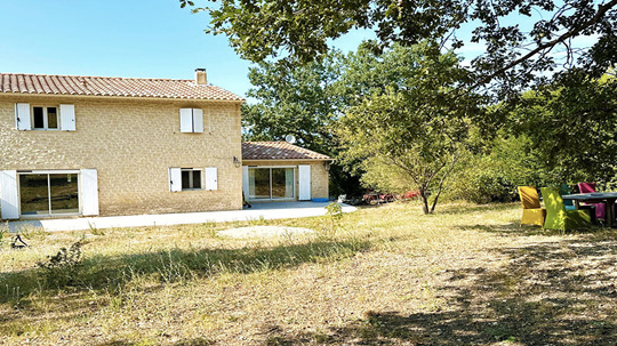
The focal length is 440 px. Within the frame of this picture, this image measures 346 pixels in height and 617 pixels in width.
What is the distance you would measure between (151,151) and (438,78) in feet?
41.4

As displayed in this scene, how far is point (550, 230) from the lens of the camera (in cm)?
941

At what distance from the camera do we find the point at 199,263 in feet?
22.7

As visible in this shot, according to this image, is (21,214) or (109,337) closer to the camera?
(109,337)

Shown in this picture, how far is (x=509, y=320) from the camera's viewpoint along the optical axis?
3999 mm

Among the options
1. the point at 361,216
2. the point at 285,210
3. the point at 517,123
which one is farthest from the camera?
the point at 285,210

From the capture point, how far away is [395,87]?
28162mm

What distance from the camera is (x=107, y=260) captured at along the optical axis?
7450 millimetres

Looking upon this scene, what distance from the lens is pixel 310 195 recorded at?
22331 millimetres

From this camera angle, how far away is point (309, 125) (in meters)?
27.9

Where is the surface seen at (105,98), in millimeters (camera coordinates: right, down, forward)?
(-7645, -2796, 16162)

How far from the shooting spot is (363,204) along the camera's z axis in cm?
2216

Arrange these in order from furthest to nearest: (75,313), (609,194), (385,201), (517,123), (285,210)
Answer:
(385,201)
(285,210)
(609,194)
(517,123)
(75,313)

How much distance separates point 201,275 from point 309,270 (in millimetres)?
1512

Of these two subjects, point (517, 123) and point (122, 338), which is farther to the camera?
point (517, 123)

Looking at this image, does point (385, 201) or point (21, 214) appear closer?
point (21, 214)

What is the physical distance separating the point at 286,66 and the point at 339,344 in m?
4.26

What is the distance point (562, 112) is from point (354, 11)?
3860mm

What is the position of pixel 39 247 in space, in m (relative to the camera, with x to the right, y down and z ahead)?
(-5.82, 1.61, 9.08)

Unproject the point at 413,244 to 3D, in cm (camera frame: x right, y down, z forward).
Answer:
(182, 127, 793)

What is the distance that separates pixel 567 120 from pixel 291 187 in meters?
16.1

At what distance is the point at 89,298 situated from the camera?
5091mm

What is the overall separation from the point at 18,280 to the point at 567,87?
30.5 feet
